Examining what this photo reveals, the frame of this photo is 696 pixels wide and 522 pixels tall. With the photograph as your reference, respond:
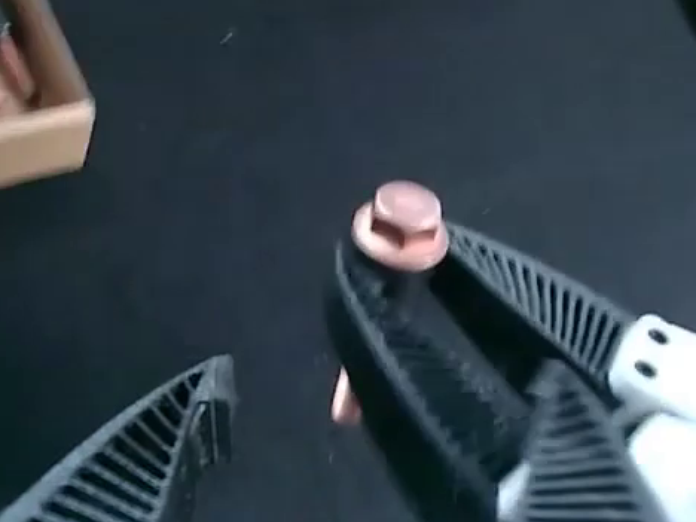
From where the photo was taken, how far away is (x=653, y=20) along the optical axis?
1.642 ft

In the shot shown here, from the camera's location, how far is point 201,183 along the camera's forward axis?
0.321 metres

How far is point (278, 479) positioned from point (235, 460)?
2.0 centimetres

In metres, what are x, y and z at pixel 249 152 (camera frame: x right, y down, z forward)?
(-0.050, -0.054, 0.337)

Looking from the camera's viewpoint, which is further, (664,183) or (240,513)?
(664,183)

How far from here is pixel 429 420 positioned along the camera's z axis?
0.135 m

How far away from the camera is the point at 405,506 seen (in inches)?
11.38

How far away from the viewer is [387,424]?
0.143 metres

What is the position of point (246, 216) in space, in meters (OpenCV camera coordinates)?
(-0.049, -0.022, 0.322)

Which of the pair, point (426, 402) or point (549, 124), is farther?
point (549, 124)

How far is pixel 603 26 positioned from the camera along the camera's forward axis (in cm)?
47.7

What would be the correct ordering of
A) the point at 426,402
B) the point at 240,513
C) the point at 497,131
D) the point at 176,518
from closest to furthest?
1. the point at 176,518
2. the point at 426,402
3. the point at 240,513
4. the point at 497,131

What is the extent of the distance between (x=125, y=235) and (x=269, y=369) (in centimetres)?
8.9

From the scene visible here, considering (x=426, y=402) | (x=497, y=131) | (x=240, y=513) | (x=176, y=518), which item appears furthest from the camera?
(x=497, y=131)

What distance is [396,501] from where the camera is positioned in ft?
0.945

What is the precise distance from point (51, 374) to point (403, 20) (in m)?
0.285

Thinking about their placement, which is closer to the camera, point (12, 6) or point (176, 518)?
point (176, 518)

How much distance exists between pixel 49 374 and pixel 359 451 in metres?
0.134

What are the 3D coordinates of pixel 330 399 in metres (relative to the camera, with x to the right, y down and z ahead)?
(-0.008, 0.062, 0.298)

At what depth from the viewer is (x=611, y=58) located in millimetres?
465

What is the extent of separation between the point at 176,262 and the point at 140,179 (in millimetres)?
45

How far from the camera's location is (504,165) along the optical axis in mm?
388

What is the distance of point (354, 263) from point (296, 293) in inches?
5.99
